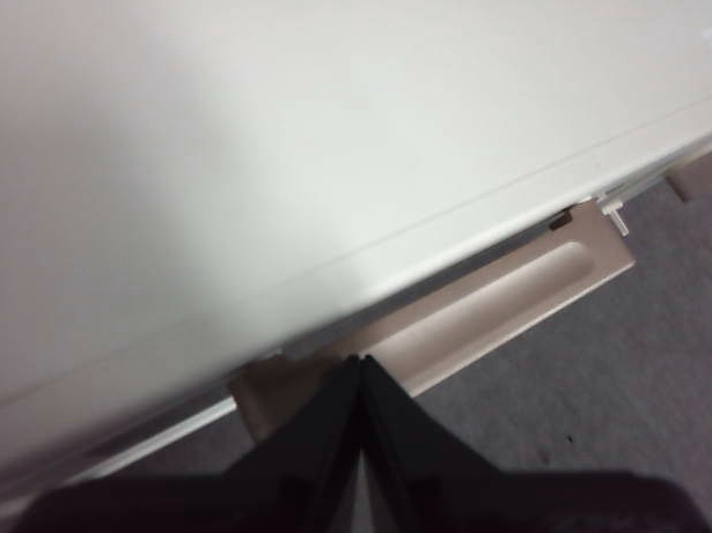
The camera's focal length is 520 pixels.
How far off is the handle near [467, 319] from whoever took this picture? [mm]
=> 153
Does pixel [32, 478] lie farther from the camera than pixel [601, 69]? Answer yes or no.
=> no
How far away does pixel [638, 399] sit from the point where this was shot? [mm]
=> 380
what is distance of pixel [362, 183] to the camera
[mm]
=> 136
Less than 300 mm between the lens and pixel [564, 282]? Answer yes or no.
=> yes
Compute the depth of pixel [657, 149] in camera coordinates. [mm]
=> 164
Camera-to-pixel [131, 428] range? [mm]
=> 115
Please determine how far apart the handle near [467, 319] and pixel [638, 399] are. [mm]
=> 296
